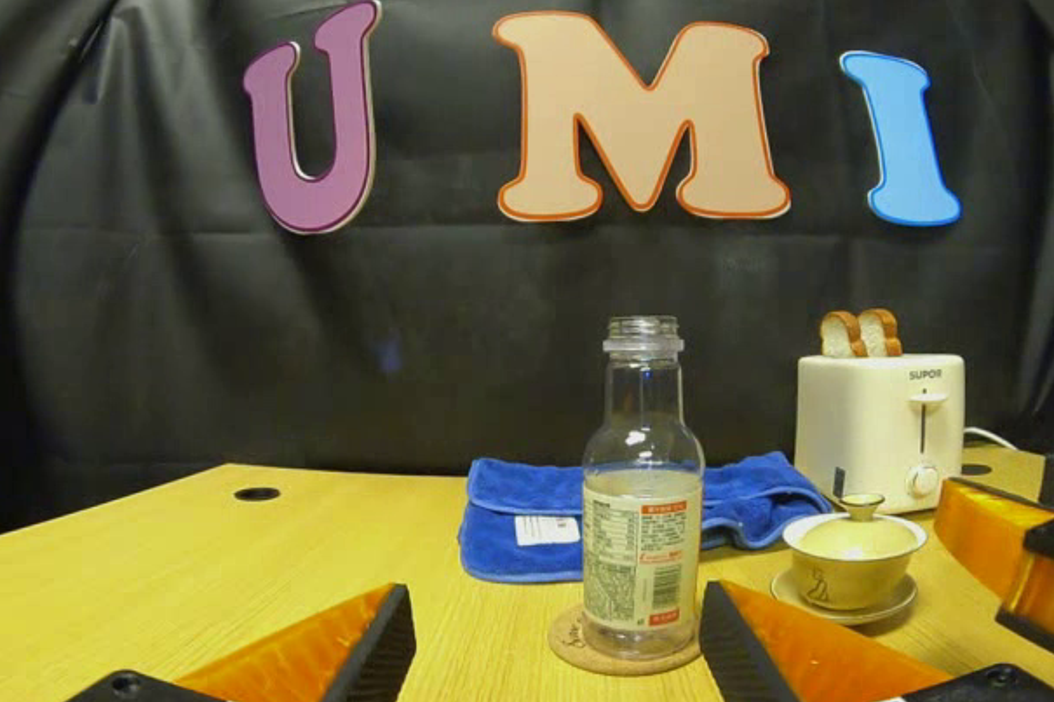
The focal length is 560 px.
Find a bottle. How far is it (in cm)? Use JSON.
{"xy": [645, 452], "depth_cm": 25.2}
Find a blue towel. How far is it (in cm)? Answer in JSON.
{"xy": [753, 504], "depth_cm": 39.8}
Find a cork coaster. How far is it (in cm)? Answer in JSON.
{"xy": [567, 640], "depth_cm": 27.2}
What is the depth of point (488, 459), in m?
0.66
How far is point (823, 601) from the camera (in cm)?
25.4
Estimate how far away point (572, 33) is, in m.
0.57
